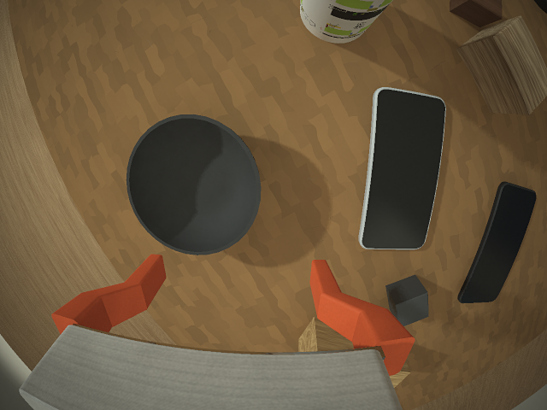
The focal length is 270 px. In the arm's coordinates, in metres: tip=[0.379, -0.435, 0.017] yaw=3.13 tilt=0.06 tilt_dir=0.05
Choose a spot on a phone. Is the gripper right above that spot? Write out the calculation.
Phone: pixel (402, 168)
Spot straight below the gripper: (253, 219)
Error right in the image ≈ 0.123 m
Error up in the image ≈ 0.040 m
Image right, in the arm's axes = (cos(yaw), sin(yaw)) = (cos(3.13), sin(3.13)) = (-1.000, 0.012)
Image up, in the arm's axes = (-sin(yaw), cos(yaw)) = (-0.012, -1.000)
Move = error right × image right + error up × image up = 0.123 × (-1.000, 0.012) + 0.040 × (-0.012, -1.000) = (-0.123, -0.039) m
Goal = tip + move = (0.379, -0.435) + (-0.123, -0.039) = (0.256, -0.474) m
Length of the move = √((-0.123)² + (-0.039)²) = 0.129 m
Lined up (within 0.02 m)? 0.129 ≥ 0.02, so no
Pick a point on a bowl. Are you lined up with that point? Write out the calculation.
Bowl: pixel (193, 184)
Spot straight below the gripper: (253, 219)
Error right in the image ≈ -0.057 m
Error up in the image ≈ 0.018 m
Image right, in the arm's axes = (cos(yaw), sin(yaw)) = (cos(3.13), sin(3.13)) = (-1.000, 0.012)
Image up, in the arm's axes = (-sin(yaw), cos(yaw)) = (-0.012, -1.000)
Move = error right × image right + error up × image up = -0.057 × (-1.000, 0.012) + 0.018 × (-0.012, -1.000) = (0.057, -0.019) m
Goal = tip + move = (0.379, -0.435) + (0.057, -0.019) = (0.436, -0.454) m
Length of the move = √(0.057² + (-0.019)²) = 0.060 m
Lined up (within 0.02 m)? 0.060 ≥ 0.02, so no
